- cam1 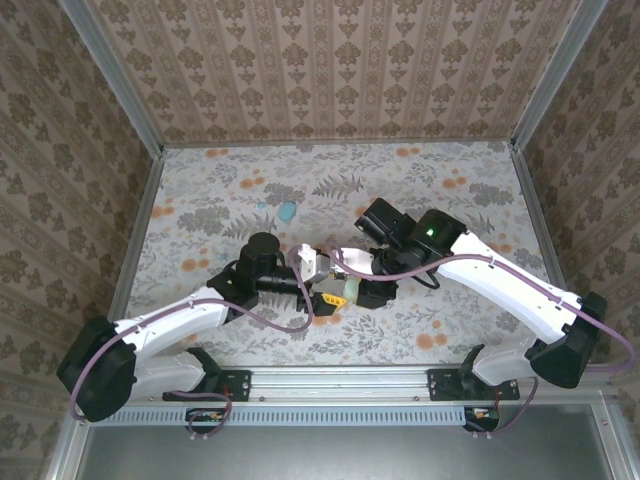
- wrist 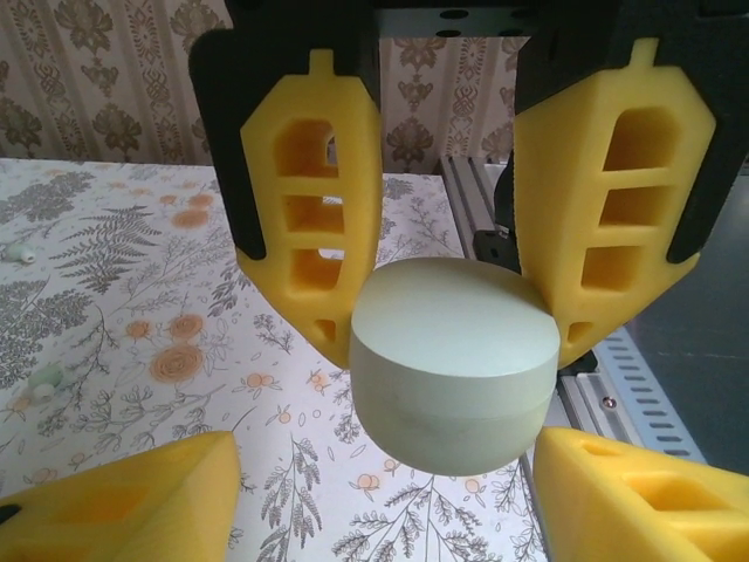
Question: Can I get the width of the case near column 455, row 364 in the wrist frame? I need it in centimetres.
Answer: Approx. 3.6 centimeters.

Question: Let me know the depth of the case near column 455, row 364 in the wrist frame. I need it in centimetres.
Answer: Approx. 7.2 centimeters.

